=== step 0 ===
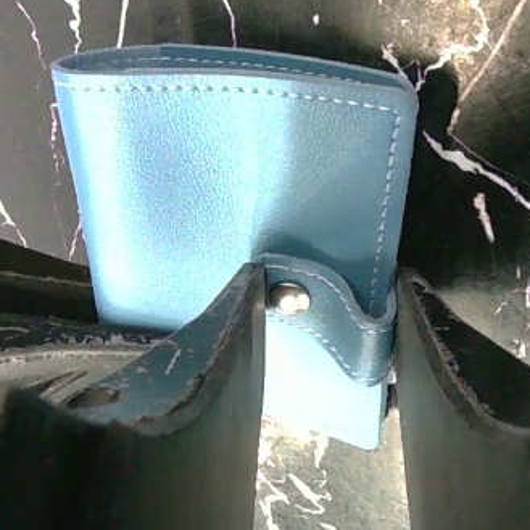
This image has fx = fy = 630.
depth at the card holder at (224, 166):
0.132 m.
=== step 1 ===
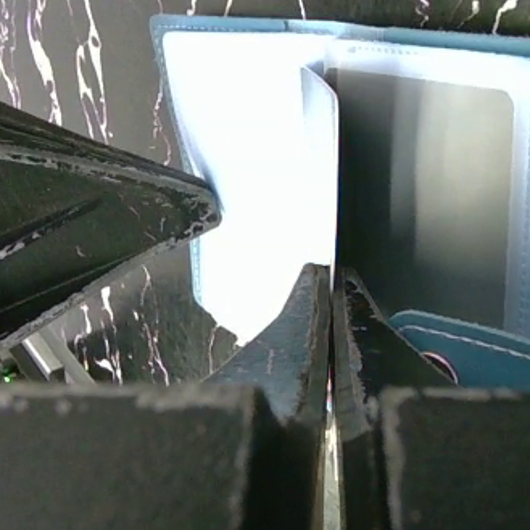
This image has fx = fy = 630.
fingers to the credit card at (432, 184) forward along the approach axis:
0.006 m.
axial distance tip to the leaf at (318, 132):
0.030 m.
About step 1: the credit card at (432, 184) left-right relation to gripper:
Right.
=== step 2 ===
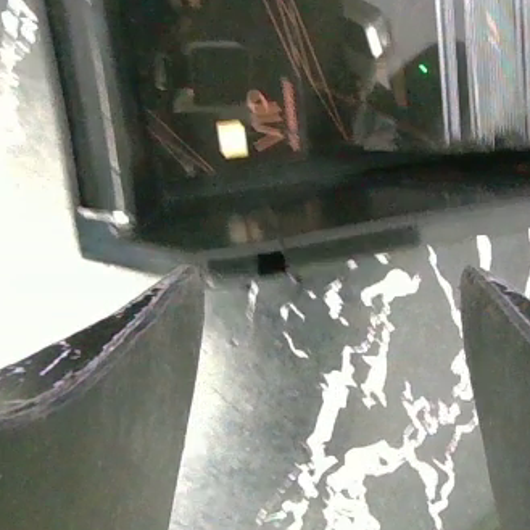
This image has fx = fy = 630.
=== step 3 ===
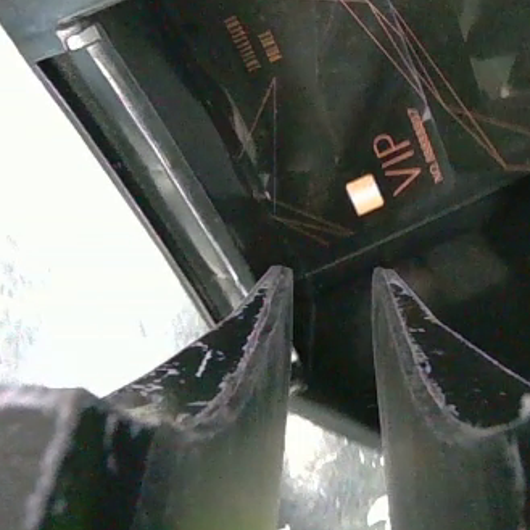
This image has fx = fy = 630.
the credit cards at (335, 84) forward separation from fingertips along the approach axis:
0.050 m.
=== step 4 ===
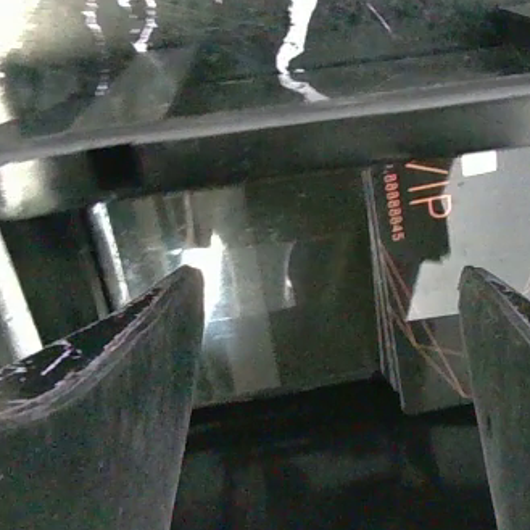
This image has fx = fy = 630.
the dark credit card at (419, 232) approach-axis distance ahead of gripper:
0.017 m.
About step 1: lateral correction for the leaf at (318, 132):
Left 0.004 m.
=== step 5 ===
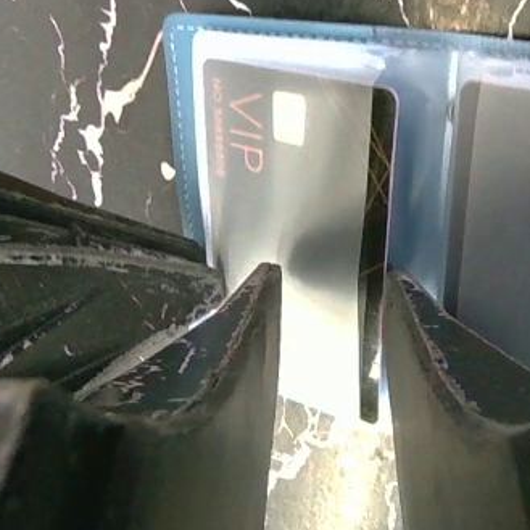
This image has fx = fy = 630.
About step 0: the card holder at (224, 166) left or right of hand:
Left.
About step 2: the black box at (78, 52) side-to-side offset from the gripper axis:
Left 0.074 m.
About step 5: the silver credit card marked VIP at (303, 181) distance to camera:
0.145 m.
